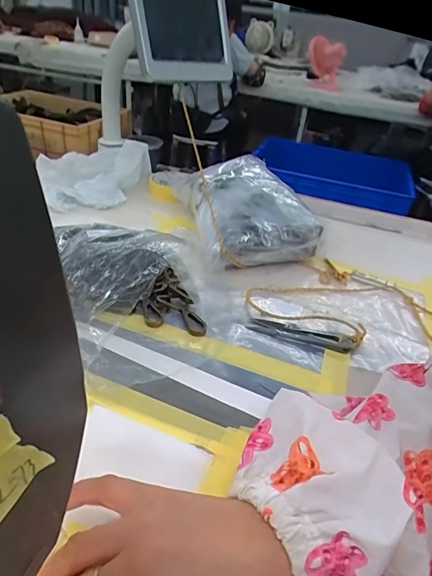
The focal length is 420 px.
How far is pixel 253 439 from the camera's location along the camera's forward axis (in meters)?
0.256

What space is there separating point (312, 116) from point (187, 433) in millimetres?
2663

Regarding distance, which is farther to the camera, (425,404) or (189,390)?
(189,390)

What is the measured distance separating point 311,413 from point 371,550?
0.073 meters

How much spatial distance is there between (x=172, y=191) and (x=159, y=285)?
279 mm

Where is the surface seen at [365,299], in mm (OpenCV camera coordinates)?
(181, 14, 503)

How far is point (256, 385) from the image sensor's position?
14.35 inches

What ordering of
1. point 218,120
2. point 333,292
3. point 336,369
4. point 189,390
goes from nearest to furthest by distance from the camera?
point 189,390 < point 336,369 < point 333,292 < point 218,120

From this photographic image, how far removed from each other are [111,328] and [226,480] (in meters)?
0.185

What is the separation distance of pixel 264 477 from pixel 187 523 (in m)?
0.046

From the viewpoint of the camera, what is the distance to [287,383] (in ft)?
1.211

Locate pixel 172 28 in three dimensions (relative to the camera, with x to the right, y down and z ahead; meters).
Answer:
(-0.052, -0.313, 0.502)

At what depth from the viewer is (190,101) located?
91.28 inches

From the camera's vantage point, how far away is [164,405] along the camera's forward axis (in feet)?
1.087

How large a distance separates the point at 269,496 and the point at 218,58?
54.6 centimetres

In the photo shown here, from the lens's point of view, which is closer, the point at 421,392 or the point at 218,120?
the point at 421,392

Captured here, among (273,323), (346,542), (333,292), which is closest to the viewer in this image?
(346,542)

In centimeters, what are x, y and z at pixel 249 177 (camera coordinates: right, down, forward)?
(4.6, -15.0, 56.7)

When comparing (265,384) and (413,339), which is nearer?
(265,384)

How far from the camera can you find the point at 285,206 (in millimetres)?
537

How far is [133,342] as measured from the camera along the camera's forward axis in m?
0.389

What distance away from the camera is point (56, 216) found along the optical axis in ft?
2.072

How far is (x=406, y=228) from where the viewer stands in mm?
681
